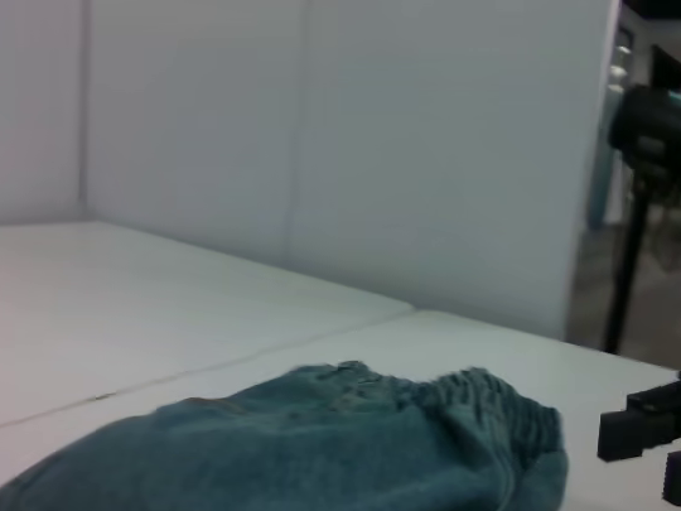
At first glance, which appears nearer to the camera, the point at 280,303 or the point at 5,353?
the point at 5,353

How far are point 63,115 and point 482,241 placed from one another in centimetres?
68.7

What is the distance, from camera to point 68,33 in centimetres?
117.2

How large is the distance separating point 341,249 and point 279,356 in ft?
1.220

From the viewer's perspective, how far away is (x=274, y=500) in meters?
0.346

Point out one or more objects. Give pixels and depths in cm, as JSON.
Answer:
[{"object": "shorts", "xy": [300, 486], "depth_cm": 35.4}]

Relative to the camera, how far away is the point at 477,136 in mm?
903

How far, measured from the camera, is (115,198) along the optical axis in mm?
1217

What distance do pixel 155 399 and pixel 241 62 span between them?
0.644 meters

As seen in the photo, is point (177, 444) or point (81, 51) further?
point (81, 51)

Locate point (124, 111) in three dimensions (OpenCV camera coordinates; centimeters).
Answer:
(-33.1, -22.0, 118.4)

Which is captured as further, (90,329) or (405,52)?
(405,52)

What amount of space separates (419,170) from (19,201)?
61.6 cm

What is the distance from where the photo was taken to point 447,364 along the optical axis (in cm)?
69.2

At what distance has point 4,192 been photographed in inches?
44.53

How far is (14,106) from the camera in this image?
111.8cm

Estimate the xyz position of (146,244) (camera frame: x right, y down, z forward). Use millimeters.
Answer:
(-273, -16, 1084)

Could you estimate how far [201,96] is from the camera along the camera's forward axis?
1108 mm
